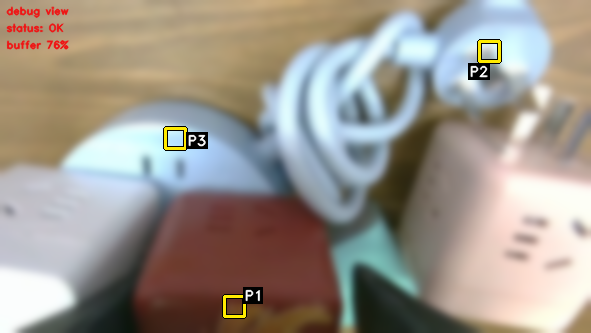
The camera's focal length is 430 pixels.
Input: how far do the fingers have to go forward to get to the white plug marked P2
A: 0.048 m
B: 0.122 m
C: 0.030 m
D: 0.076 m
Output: A
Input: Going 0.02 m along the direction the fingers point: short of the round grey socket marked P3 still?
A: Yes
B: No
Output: A
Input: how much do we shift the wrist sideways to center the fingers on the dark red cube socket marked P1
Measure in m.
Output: 0.004 m to the left
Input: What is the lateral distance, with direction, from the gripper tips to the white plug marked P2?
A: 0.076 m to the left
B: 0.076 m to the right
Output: B
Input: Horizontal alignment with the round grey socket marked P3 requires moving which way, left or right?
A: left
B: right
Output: A
